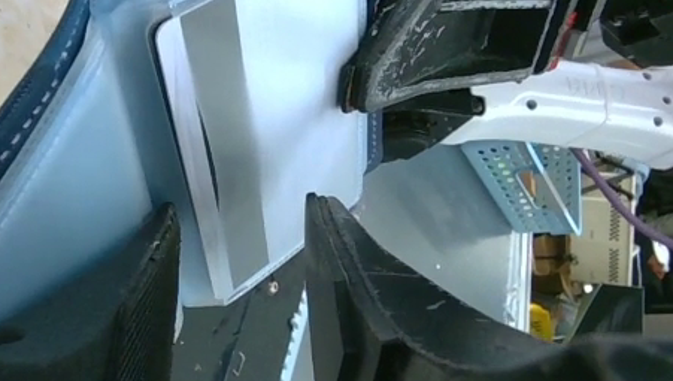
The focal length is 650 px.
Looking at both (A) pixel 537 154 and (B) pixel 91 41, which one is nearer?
(B) pixel 91 41

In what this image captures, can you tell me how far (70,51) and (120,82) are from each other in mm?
12

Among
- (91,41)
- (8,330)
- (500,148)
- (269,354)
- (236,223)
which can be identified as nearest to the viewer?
(8,330)

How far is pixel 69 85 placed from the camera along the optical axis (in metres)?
0.098

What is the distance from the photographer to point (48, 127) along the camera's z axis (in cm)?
9.4

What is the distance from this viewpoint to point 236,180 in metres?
0.144

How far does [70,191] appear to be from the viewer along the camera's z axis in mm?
100

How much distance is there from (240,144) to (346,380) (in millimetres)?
62

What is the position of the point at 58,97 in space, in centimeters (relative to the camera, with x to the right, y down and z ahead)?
(-4.4, -1.4, 9.6)

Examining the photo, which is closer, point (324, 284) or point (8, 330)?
point (8, 330)

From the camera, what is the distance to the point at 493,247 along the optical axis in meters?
0.863

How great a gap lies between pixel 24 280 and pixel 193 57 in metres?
0.049

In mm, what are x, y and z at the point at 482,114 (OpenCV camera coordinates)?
(94, -51, 435)

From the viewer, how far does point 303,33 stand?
0.138 m

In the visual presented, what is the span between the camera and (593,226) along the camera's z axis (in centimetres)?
307.7

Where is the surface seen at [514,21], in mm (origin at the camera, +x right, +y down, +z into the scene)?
(54, -53, 204)

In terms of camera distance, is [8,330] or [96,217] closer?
[8,330]

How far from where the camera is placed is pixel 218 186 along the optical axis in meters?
0.140

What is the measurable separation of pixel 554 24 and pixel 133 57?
0.468 feet

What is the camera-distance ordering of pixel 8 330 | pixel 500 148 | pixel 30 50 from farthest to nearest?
pixel 500 148 → pixel 30 50 → pixel 8 330

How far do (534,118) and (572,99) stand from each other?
3.2 cm

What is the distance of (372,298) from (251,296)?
37.2cm

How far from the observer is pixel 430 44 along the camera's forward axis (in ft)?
0.576
